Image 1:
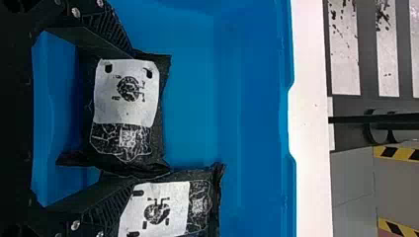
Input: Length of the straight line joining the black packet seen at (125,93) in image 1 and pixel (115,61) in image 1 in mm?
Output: 31
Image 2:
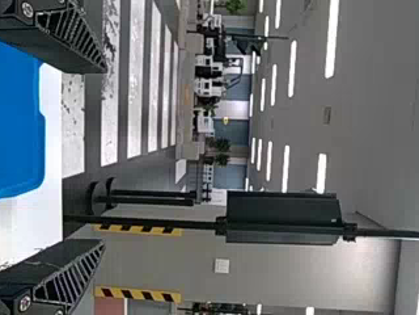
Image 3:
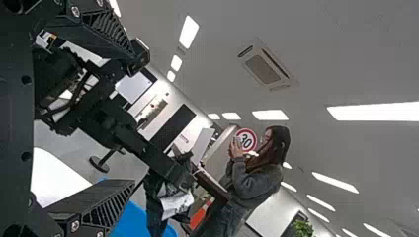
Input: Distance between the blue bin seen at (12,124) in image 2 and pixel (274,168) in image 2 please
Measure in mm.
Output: 7429
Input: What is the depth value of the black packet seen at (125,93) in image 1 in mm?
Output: 185
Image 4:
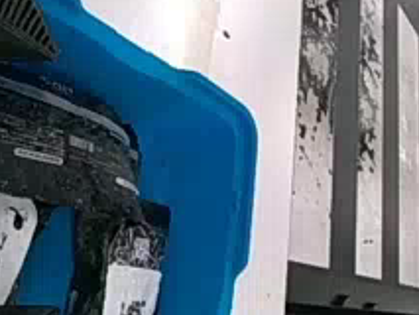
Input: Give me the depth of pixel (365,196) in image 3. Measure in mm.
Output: 4617
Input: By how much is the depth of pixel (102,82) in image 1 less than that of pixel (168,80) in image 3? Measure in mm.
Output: 6688
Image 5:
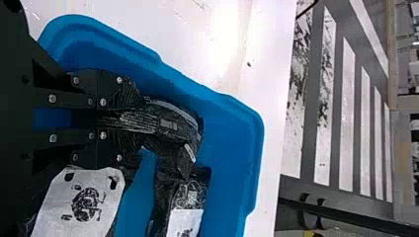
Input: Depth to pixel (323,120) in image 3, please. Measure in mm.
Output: 3388
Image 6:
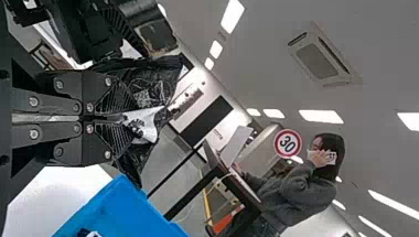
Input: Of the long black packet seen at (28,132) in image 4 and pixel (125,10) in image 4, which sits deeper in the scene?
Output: pixel (125,10) in image 4
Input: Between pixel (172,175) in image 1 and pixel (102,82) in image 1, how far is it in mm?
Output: 108
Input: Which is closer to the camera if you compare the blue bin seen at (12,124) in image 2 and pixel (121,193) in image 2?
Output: blue bin seen at (12,124) in image 2
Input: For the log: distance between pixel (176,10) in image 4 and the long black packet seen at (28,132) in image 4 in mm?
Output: 220
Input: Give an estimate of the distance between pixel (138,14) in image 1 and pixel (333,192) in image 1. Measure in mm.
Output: 1800
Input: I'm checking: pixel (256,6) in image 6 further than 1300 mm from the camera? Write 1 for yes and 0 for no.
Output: 1
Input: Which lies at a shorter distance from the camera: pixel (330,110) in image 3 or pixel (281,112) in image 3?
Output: pixel (330,110) in image 3
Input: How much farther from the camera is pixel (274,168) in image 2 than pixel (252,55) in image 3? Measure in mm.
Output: 4290
